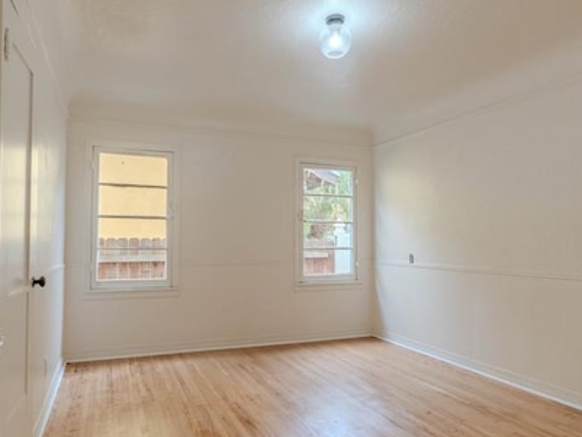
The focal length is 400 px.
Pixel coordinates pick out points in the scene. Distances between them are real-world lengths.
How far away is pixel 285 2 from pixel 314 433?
252 centimetres

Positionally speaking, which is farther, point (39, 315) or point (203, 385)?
point (203, 385)

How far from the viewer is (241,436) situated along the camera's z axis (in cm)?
235

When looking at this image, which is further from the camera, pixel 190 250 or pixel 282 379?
pixel 190 250

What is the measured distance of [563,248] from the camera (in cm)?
318

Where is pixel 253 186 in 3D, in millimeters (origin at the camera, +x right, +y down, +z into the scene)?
(-450, -358, 4534)

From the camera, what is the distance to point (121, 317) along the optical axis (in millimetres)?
3833

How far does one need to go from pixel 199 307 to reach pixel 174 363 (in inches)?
26.8

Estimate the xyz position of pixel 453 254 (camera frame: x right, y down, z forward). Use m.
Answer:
(1.56, 0.36, 4.04)

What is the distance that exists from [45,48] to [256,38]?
1.34 metres

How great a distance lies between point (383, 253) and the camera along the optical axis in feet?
16.3

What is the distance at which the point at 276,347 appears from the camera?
4.37 m

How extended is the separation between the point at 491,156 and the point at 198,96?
270cm

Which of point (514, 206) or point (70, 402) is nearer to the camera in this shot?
point (70, 402)

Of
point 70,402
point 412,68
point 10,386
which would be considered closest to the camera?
point 10,386

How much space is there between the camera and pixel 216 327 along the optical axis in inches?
168

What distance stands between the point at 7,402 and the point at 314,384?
2299 mm

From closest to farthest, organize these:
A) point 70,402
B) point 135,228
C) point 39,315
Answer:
point 39,315 → point 70,402 → point 135,228

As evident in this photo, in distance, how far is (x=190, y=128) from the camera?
426 centimetres

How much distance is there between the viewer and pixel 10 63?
1.56 meters

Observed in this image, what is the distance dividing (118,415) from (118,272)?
1.69 meters

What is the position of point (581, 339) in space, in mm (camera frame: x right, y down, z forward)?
(2080, 878, 3054)

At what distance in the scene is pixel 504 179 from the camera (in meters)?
3.61
